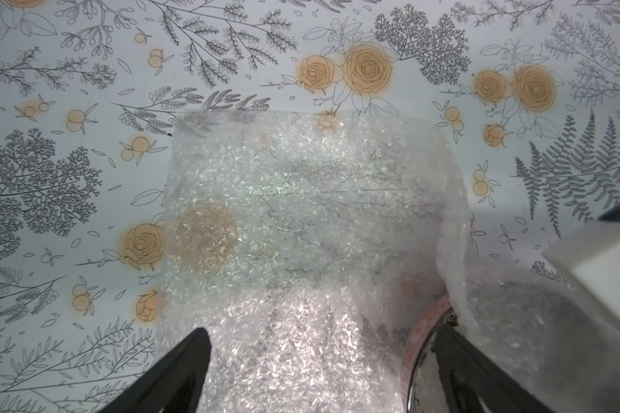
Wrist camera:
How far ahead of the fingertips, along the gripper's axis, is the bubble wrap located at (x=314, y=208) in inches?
Roughly 4 in

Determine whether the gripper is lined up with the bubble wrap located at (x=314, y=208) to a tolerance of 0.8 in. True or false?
True

